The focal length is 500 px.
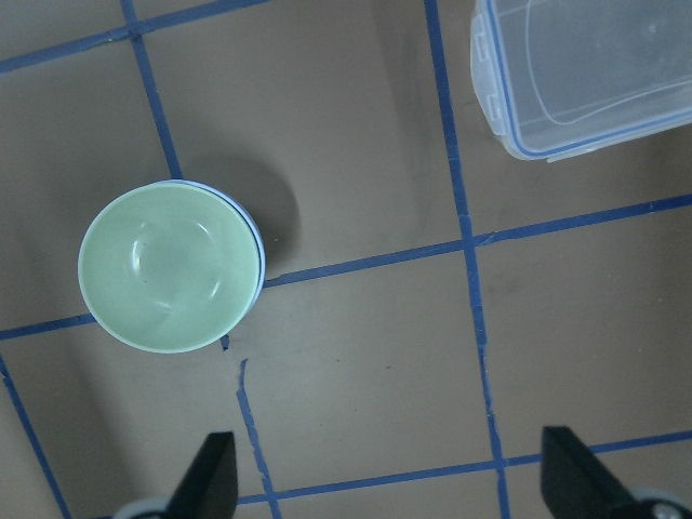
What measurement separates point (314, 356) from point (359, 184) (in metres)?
0.177

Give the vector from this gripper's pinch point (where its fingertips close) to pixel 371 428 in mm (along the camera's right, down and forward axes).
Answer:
(12, 118, 361)

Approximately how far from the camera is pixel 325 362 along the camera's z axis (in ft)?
1.647

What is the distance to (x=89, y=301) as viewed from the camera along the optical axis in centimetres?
39.9

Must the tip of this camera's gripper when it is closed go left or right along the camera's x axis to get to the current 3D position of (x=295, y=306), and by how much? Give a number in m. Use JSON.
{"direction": "left", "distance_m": 0.063}

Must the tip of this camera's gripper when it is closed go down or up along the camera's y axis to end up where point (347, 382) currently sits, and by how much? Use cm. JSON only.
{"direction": "down", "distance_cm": 6.6}

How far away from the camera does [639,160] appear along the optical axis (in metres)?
0.428

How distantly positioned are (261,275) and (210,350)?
0.436 feet

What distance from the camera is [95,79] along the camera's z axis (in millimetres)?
435

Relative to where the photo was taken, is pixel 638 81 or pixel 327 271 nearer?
pixel 638 81

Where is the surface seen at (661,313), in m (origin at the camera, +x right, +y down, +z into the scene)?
(0.290, 0.050, 0.465)

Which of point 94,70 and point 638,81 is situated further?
point 94,70

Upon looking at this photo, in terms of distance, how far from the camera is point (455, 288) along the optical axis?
1.547ft

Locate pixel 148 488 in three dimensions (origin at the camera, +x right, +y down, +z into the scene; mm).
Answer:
(-222, 254, 557)

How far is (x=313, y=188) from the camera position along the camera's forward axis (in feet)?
1.488

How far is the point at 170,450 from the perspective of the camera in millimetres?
542

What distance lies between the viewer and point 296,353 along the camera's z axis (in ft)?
1.644

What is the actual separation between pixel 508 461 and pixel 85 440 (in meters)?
0.452

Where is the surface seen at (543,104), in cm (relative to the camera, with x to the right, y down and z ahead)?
(13.6, -10.8, 35.1)

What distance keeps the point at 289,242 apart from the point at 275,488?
0.278 meters

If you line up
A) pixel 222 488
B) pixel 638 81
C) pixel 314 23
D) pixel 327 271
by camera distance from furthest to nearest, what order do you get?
pixel 327 271 → pixel 314 23 → pixel 638 81 → pixel 222 488

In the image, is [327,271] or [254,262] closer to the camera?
[254,262]

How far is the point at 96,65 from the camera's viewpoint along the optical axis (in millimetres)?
432

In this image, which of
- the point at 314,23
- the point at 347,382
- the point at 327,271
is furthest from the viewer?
the point at 347,382

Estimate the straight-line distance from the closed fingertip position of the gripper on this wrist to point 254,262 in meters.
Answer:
0.284

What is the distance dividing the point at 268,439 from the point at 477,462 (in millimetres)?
220

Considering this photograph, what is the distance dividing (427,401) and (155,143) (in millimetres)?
359
